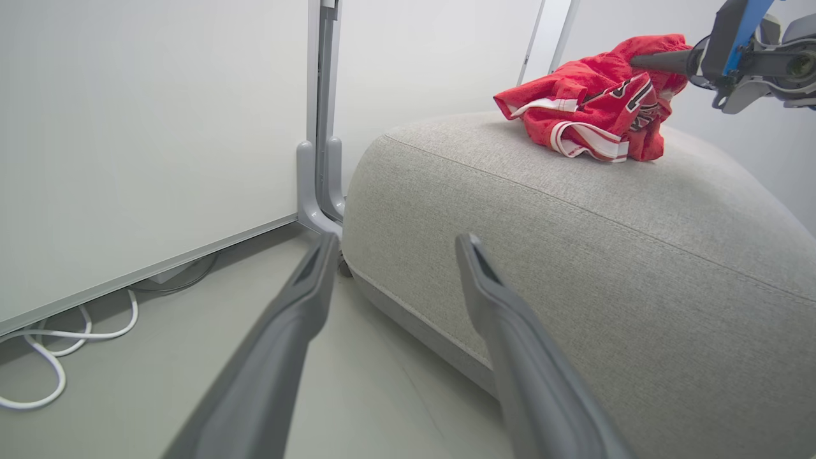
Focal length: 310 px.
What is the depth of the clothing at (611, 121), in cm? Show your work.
True size ≈ 12.8 cm
Edge pixels: (586, 57), (626, 159)
Apparent size = √((626 − 586)² + (159 − 57)²) = 110 px
Distance = focal length × true size ÷ apparent size = 310 × 12.8 ÷ 110 = 36.1 cm
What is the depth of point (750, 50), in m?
0.23
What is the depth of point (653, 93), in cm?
31.6
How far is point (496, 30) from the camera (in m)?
1.03
